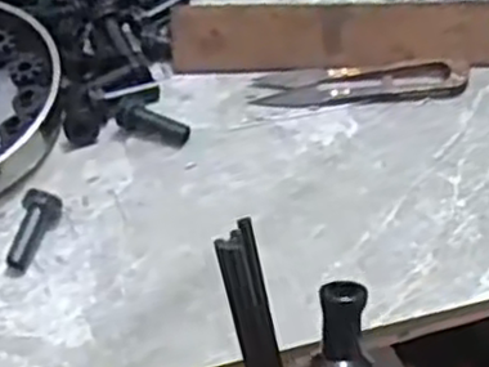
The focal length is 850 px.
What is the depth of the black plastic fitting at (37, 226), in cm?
40.5
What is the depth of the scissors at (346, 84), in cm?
46.7
